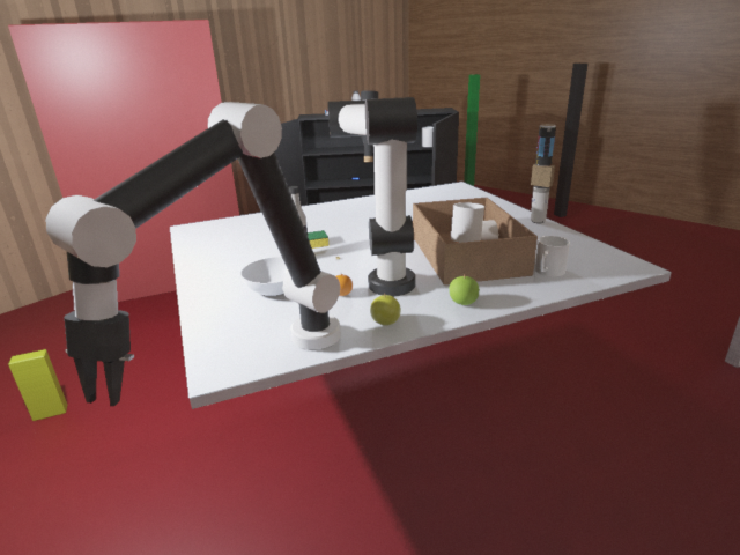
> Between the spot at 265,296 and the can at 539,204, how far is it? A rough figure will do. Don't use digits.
One hundred one centimetres.
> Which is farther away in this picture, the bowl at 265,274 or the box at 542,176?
The box.
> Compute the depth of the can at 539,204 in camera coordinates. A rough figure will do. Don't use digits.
One hundred seventy-four centimetres.
